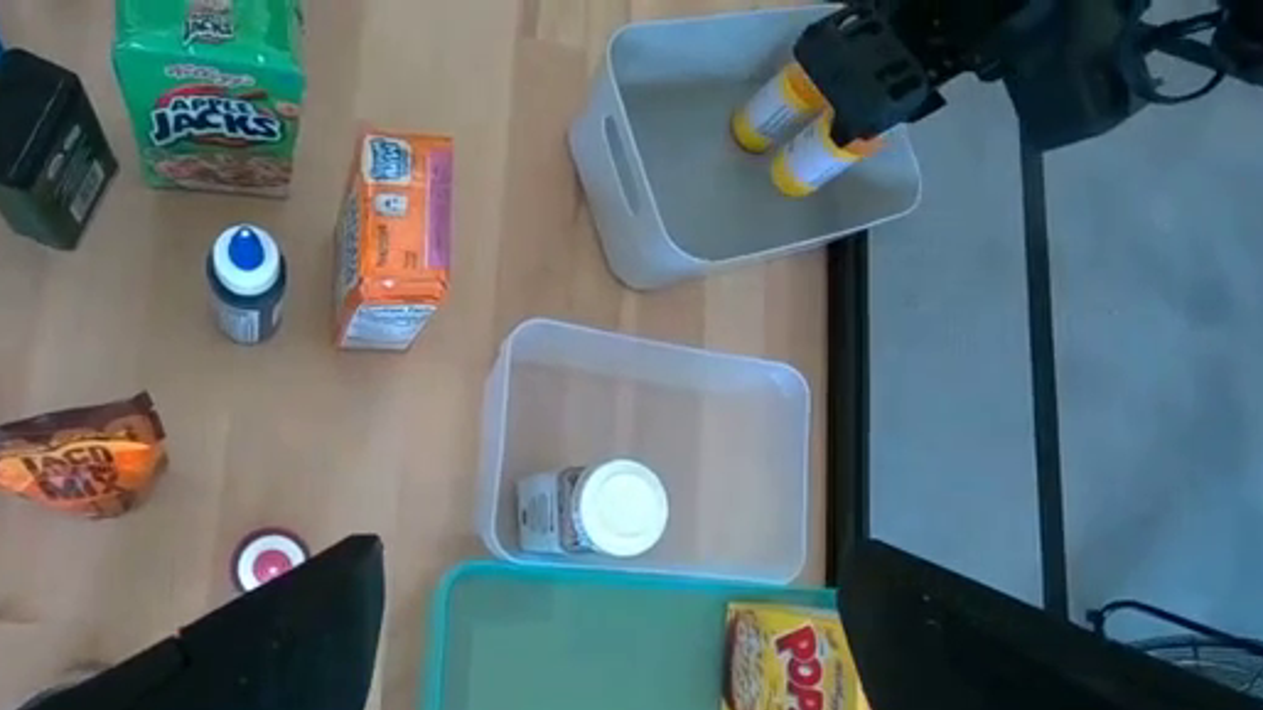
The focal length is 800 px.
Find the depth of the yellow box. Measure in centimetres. Approximately 42.7 centimetres
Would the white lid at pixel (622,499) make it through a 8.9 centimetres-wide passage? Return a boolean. True
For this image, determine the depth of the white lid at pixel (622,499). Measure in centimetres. Approximately 37.2 centimetres
